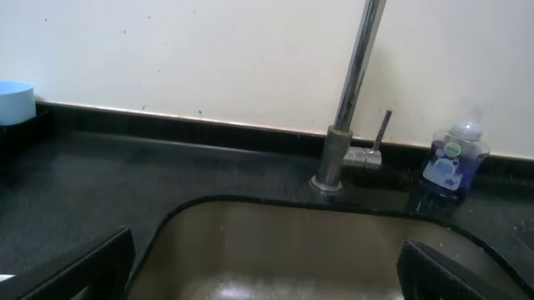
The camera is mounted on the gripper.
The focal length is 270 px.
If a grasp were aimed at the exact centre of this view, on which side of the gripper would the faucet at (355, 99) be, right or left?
right

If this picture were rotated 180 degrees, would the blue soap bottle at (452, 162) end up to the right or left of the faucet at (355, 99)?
left

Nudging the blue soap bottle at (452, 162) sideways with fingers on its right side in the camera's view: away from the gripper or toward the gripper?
toward the gripper

